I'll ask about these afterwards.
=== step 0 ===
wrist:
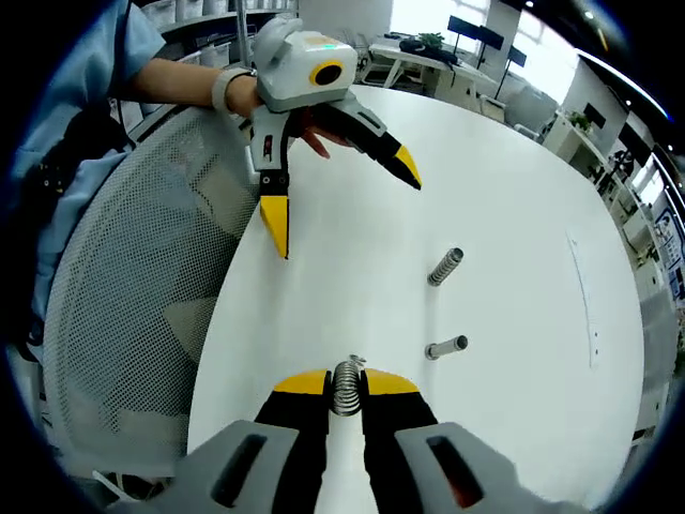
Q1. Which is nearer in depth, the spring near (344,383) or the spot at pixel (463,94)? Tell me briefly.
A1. Closer: the spring near (344,383)

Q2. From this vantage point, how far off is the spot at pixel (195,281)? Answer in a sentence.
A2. I'd say 24.4 centimetres.

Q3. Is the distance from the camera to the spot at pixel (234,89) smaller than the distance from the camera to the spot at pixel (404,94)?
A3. Yes

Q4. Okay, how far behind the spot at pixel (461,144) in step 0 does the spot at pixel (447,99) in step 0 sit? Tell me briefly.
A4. Around 140.5 centimetres deeper.

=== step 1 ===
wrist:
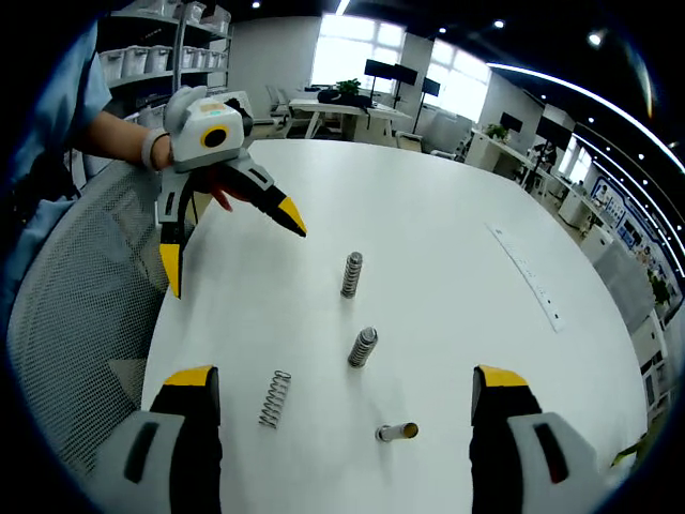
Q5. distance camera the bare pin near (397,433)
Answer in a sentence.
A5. That's 12.6 centimetres.

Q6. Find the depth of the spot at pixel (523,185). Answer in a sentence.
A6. Its depth is about 253.1 centimetres.

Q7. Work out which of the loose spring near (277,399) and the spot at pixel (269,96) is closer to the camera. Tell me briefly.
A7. The loose spring near (277,399), it seems.

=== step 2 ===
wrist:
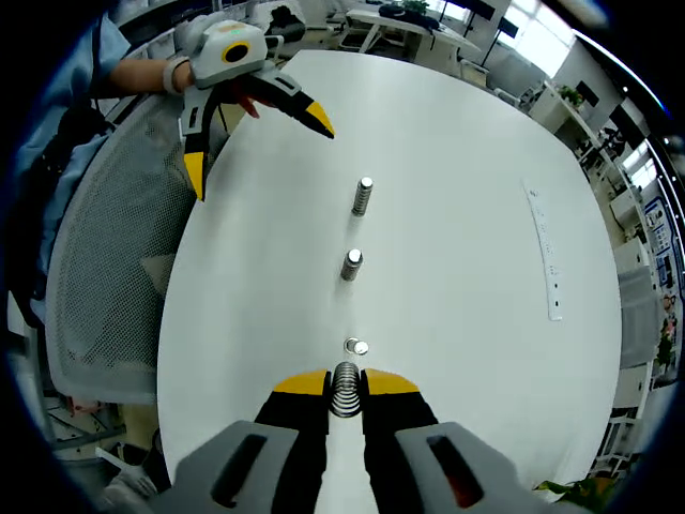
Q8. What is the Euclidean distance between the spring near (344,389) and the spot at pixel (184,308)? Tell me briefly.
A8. Best guess: 22.8 centimetres.

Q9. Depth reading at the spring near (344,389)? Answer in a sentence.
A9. I'd say 10.0 centimetres.

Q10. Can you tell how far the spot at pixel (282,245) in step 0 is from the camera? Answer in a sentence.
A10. That's 16.4 centimetres.

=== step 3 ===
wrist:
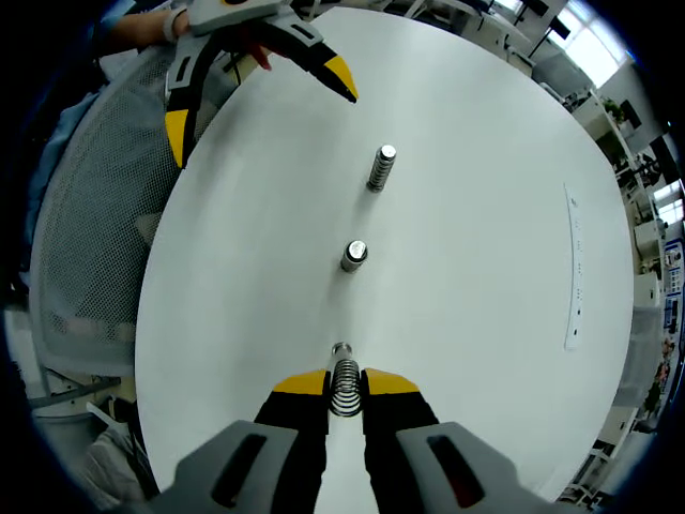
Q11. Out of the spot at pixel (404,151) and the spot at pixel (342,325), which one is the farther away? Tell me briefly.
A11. The spot at pixel (404,151).

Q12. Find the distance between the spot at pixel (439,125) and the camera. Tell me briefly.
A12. 23.7 centimetres or so.

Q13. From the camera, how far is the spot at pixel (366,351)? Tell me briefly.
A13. About 19.2 centimetres.

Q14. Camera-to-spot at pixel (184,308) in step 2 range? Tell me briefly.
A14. Looks like 21.8 centimetres.

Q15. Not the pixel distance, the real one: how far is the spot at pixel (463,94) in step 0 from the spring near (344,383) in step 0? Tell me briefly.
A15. Roughly 273.6 centimetres in a straight line.

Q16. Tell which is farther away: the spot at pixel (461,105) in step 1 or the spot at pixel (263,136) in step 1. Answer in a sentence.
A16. The spot at pixel (461,105) in step 1 is further away.

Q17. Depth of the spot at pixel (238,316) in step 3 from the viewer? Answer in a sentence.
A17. I'd estimate 18.8 centimetres.

